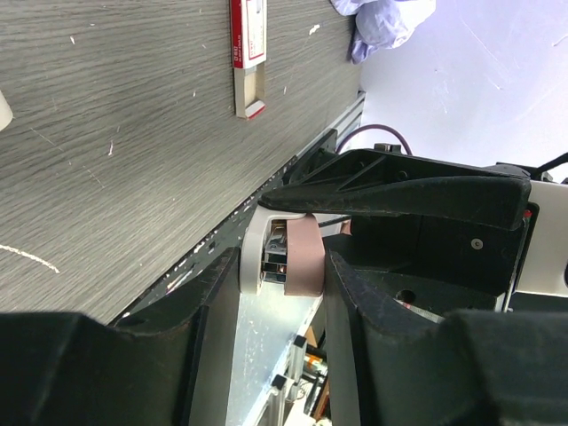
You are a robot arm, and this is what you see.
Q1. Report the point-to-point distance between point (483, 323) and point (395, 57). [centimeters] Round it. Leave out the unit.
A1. 76

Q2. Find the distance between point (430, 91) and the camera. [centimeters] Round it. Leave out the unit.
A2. 70

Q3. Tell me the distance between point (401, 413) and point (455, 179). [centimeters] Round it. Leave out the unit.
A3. 13

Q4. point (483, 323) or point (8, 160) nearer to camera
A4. point (483, 323)

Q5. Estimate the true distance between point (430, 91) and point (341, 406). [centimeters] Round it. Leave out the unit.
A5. 73

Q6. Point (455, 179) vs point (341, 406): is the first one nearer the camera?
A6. No.

